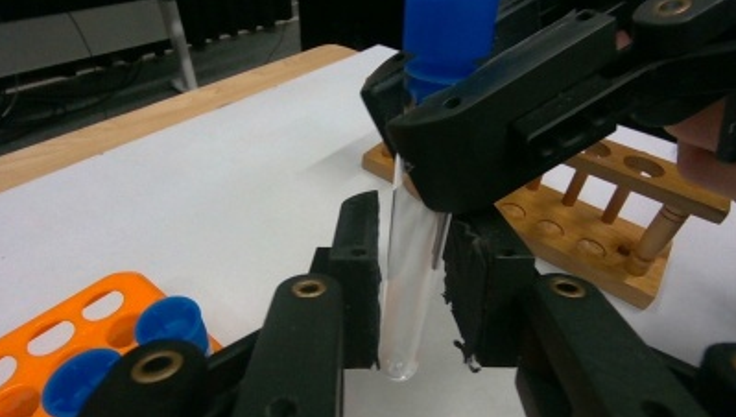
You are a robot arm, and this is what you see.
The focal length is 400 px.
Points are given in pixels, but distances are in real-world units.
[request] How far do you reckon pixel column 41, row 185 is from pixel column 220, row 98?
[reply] 221 millimeters
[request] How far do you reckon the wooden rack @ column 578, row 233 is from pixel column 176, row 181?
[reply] 322 millimeters
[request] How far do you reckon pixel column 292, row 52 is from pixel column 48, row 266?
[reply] 2127 millimeters
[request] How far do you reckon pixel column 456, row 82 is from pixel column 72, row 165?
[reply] 388 millimeters
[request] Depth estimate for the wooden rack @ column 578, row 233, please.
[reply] 290 millimeters
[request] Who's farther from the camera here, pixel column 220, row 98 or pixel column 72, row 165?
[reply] Pixel column 220, row 98
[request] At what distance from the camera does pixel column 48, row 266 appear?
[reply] 267 millimeters
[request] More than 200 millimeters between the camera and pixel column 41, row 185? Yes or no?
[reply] Yes
